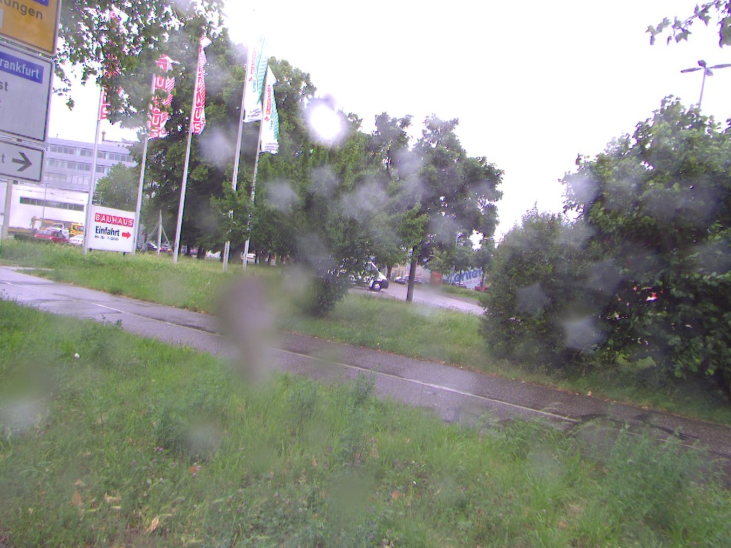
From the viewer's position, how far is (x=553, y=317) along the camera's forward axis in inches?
379

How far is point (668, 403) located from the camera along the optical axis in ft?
26.0

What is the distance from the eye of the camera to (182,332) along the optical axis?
381 inches

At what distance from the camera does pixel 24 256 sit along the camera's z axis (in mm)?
21785

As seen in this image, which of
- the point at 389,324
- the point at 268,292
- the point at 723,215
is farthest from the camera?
the point at 268,292

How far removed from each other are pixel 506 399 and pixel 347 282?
663cm

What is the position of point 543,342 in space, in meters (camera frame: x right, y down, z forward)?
(3.41, 1.27, 10.25)

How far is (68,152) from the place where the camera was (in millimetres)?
7551

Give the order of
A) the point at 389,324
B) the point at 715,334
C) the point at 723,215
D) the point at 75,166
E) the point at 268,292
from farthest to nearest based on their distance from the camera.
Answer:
the point at 268,292
the point at 389,324
the point at 715,334
the point at 723,215
the point at 75,166

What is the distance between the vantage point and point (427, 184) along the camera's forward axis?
1796 cm

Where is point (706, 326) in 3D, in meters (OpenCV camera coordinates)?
(5.09, 0.76, 8.01)

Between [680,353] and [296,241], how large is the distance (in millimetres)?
8372

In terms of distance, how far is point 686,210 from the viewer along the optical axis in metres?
8.74

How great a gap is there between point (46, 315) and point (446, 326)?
8903 millimetres

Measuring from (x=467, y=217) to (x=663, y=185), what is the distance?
10.6 m

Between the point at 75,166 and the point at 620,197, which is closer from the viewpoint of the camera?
the point at 75,166

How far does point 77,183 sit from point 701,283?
905cm

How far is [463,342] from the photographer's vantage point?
11998 mm

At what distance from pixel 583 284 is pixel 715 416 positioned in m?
2.62

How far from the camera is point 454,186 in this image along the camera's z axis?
1903cm

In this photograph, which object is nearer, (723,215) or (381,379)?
(381,379)

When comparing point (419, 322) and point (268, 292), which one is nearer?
point (419, 322)

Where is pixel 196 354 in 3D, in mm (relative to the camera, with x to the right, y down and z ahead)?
(-2263, 1030, 7065)
